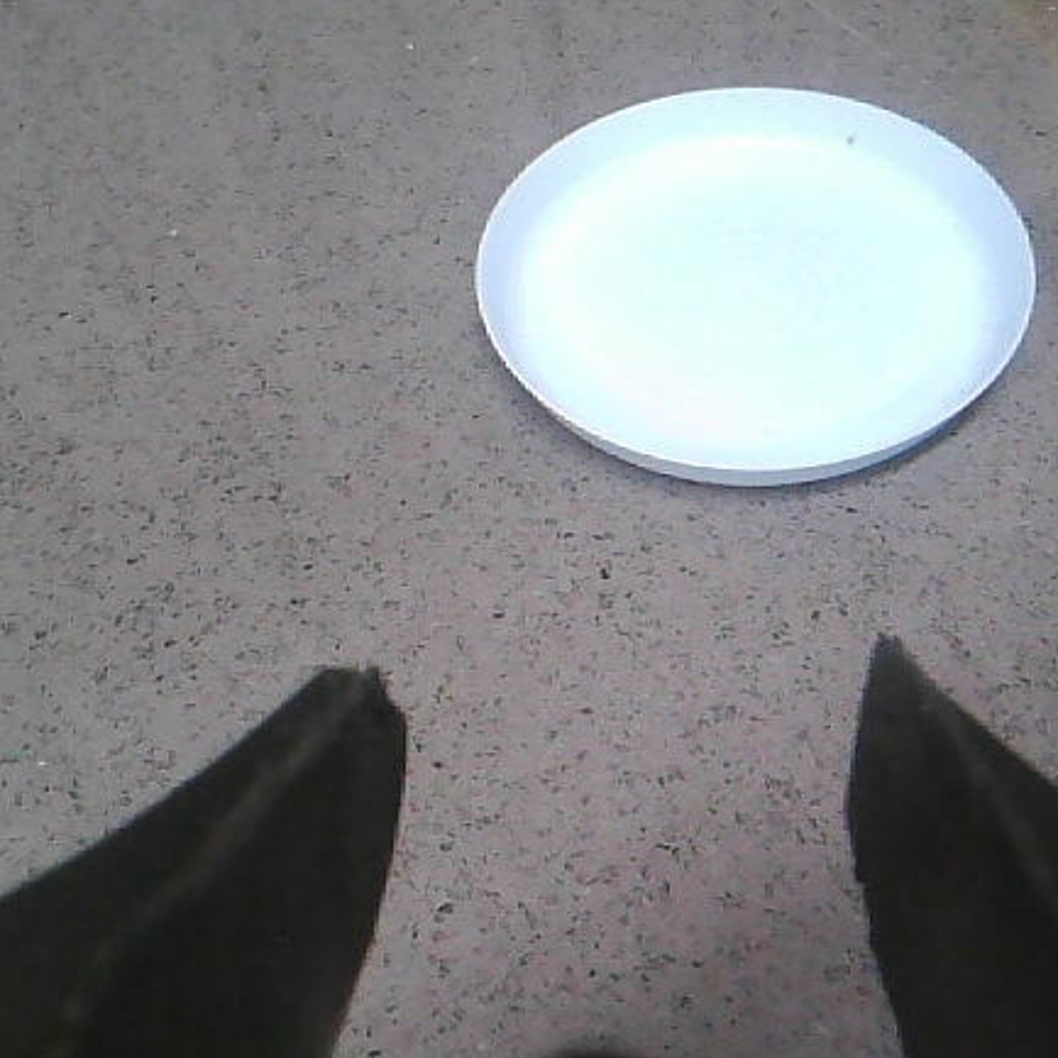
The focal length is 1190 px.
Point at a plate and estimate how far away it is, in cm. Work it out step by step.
Position in the image: (753, 287)
Edge pixels: (477, 287), (1034, 287)
Size in the image = 1034 - 477 = 557 px
Real size: about 18.3 cm
Distance from the camera = focal length * real size / size in the image = 1190 * 18.3 / 557 = 39.1 cm
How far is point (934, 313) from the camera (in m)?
0.40
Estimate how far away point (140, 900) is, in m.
0.08
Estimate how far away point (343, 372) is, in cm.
40.4
